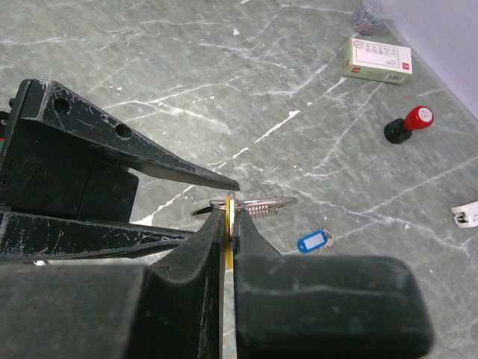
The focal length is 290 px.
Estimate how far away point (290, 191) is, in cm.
45.8
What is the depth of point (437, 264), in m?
0.47
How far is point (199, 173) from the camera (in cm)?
18.5
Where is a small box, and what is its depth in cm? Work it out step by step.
Pixel: (377, 61)
Edges: (345, 56), (411, 66)
Span in pixels = sqrt((411 - 345)^2 + (66 - 56)^2) = 67 px
Physical span: about 11.6 cm
Distance = focal length * physical span / span in pixels = 290 * 11.6 / 67 = 50.2 cm
